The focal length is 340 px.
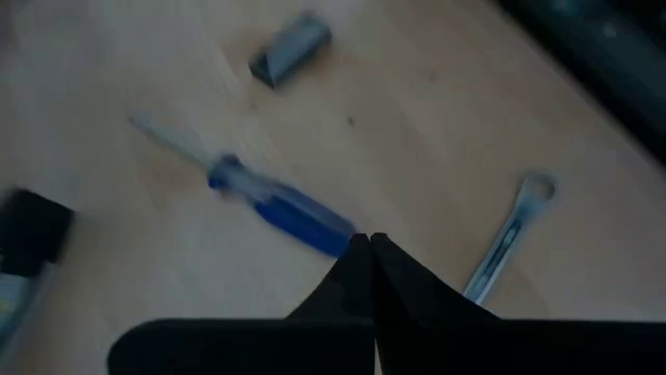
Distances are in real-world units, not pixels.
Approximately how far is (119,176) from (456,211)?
0.214m

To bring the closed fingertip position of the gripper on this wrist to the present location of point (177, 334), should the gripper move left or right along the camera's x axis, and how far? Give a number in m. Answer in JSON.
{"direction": "left", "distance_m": 0.027}

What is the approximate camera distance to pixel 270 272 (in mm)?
194

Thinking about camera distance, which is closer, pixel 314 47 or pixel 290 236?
pixel 290 236

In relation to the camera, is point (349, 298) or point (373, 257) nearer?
point (349, 298)

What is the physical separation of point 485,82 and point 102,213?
0.270 m

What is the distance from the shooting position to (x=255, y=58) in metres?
0.239

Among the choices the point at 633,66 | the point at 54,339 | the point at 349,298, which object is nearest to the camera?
the point at 349,298

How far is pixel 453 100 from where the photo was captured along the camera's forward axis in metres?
0.239

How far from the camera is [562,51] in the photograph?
24.8cm

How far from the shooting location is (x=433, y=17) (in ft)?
0.876

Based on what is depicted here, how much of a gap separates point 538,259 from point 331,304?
0.183 m

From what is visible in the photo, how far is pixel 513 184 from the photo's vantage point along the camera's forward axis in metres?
0.216

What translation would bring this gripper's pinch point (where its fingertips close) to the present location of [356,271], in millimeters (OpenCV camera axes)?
(-6, 0, -32)

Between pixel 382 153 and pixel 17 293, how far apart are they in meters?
0.218

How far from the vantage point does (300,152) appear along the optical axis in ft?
0.729

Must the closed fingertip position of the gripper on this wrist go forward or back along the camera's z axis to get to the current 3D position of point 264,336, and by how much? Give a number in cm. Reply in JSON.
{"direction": "back", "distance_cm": 7.4}

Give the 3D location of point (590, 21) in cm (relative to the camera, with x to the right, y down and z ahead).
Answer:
(18.1, -12.0, 23.9)

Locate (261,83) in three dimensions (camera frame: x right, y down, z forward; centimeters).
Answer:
(-5.3, -7.6, 24.2)

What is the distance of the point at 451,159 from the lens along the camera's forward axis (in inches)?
8.73

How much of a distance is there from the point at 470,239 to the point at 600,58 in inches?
6.45

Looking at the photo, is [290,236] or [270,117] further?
[270,117]

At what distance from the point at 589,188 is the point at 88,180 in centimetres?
32.0

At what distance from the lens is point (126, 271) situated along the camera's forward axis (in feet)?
0.635

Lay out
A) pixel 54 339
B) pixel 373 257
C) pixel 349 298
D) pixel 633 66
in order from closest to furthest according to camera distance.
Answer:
pixel 349 298
pixel 373 257
pixel 54 339
pixel 633 66

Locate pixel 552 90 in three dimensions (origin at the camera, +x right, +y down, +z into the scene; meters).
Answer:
(0.156, -0.072, 0.243)

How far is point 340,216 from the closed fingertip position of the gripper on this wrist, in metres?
0.096
